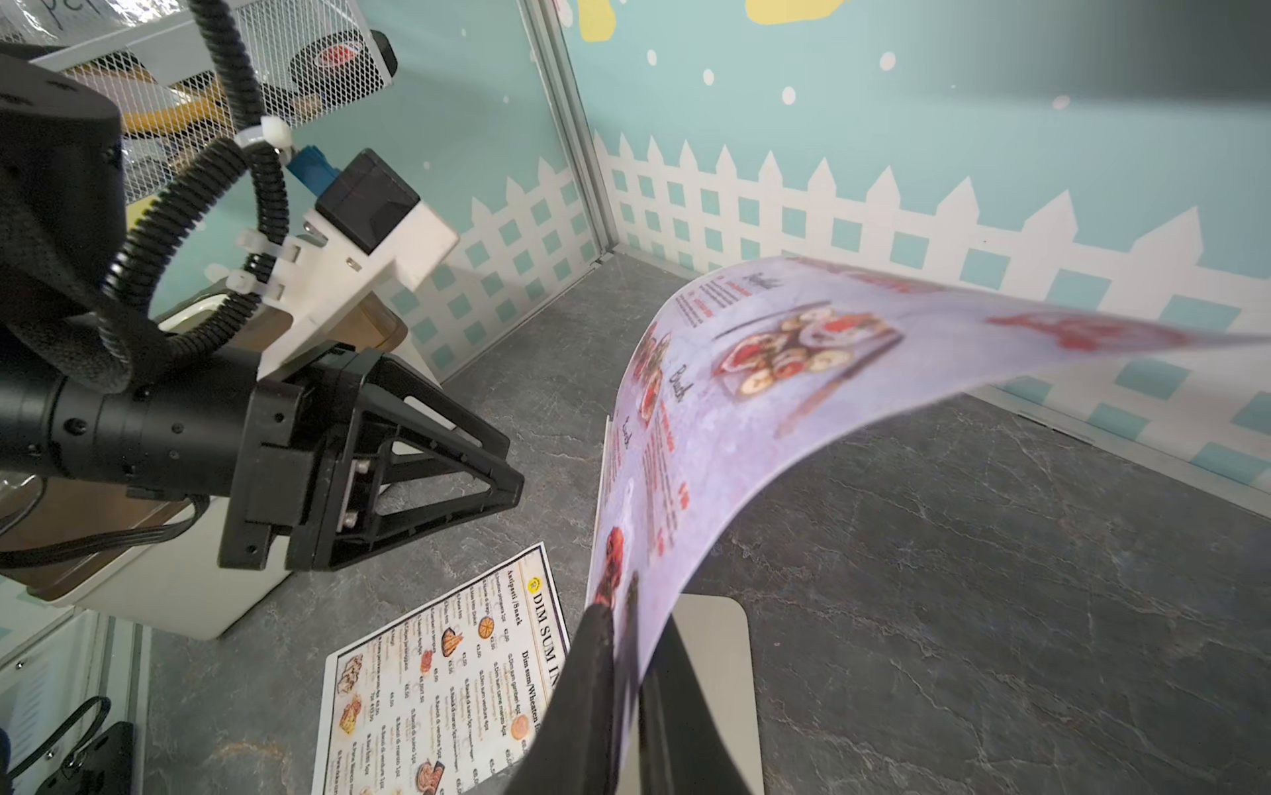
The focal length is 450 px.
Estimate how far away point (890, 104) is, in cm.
35.8
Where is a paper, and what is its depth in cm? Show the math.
Pixel: (439, 691)
Edge pixels: (315, 767), (565, 633)
Apparent size = √((565 - 315)² + (767 - 633)²) = 284 px
True size ≈ 20.9 cm
Depth = focal length × true size / apparent size = 450 × 20.9 / 284 = 33.1 cm
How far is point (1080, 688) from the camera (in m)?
0.26
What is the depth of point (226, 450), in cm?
16.7
